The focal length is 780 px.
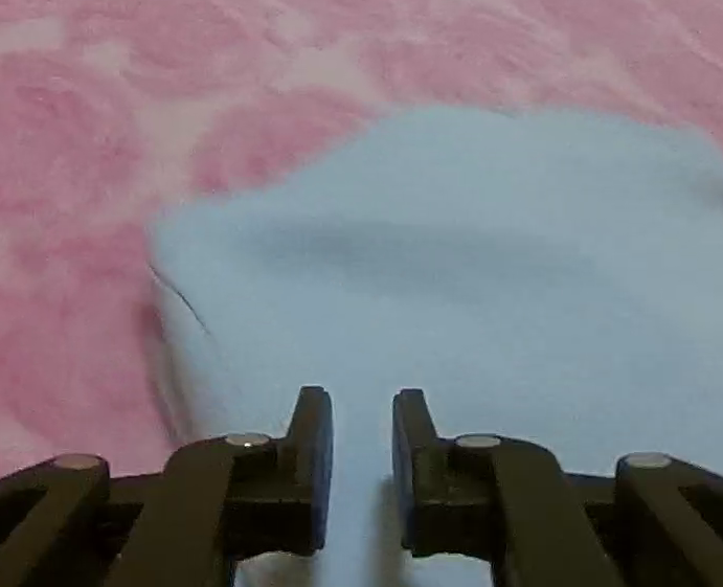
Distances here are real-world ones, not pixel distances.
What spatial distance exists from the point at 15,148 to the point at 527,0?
0.317 m

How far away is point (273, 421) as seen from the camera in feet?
0.595

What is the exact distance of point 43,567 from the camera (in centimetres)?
7.2

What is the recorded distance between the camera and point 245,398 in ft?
0.609

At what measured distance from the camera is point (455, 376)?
0.198 m

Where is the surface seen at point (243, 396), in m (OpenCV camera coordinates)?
(-0.029, 0.025, 0.186)

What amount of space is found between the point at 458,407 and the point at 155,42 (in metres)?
0.267

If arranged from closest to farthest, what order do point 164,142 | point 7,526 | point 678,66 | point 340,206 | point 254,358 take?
1. point 7,526
2. point 254,358
3. point 340,206
4. point 164,142
5. point 678,66

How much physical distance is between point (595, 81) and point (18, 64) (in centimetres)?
30.3

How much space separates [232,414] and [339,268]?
0.054 m

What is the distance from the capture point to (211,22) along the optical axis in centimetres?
38.6

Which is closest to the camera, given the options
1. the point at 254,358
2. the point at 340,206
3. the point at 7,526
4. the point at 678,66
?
the point at 7,526

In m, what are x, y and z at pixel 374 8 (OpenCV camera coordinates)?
(0.007, -0.159, 0.415)

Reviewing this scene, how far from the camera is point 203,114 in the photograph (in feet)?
1.101

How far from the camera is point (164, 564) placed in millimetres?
74

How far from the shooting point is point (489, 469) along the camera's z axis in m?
0.102

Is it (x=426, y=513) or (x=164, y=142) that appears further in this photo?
(x=164, y=142)

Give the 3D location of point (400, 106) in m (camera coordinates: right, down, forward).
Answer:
(0.018, -0.088, 0.358)

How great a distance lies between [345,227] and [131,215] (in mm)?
106

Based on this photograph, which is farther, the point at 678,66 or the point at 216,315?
the point at 678,66

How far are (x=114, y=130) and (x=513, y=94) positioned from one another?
196 millimetres

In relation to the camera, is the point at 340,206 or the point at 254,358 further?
the point at 340,206

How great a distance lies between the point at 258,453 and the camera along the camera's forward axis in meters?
0.104
